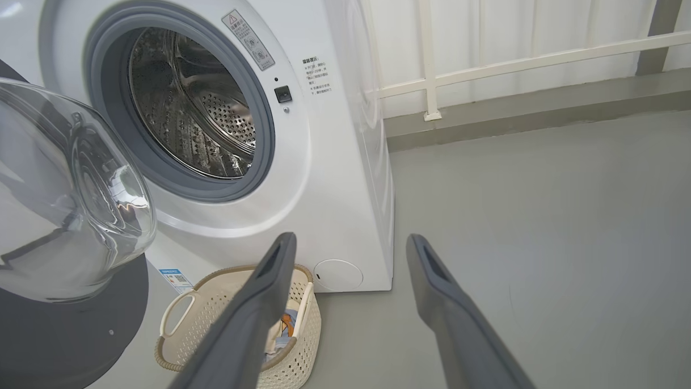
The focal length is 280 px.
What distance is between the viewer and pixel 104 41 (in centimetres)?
38.2

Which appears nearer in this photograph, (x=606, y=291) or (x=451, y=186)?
(x=606, y=291)

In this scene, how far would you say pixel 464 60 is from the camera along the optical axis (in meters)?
1.10

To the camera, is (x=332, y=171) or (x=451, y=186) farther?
(x=451, y=186)

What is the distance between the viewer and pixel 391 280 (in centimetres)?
56.3

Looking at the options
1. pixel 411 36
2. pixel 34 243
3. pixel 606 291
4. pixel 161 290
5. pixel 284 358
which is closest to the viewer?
pixel 34 243

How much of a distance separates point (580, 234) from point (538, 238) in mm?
82

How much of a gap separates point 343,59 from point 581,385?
55.7 centimetres

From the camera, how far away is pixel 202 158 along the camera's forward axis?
0.62 metres

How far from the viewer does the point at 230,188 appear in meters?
0.51

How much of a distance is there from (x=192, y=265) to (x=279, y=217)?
0.918ft

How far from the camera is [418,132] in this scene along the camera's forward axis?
1.11 metres

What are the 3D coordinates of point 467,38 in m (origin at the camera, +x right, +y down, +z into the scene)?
(0.463, -0.590, 1.054)

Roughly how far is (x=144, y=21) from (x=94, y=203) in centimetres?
24.5

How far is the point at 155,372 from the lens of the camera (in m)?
0.57

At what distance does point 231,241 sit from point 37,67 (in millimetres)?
415

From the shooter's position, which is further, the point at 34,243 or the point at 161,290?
the point at 161,290

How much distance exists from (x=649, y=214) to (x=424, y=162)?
0.60 meters

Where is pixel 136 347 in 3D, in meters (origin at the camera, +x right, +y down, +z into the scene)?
(-0.495, 0.362, 0.640)

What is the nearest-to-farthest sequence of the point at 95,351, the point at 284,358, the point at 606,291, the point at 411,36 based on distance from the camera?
the point at 95,351
the point at 284,358
the point at 606,291
the point at 411,36

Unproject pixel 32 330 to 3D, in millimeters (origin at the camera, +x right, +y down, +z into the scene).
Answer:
(-298, 130, 246)

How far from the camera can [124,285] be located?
364 mm

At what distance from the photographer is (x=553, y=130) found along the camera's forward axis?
0.99m
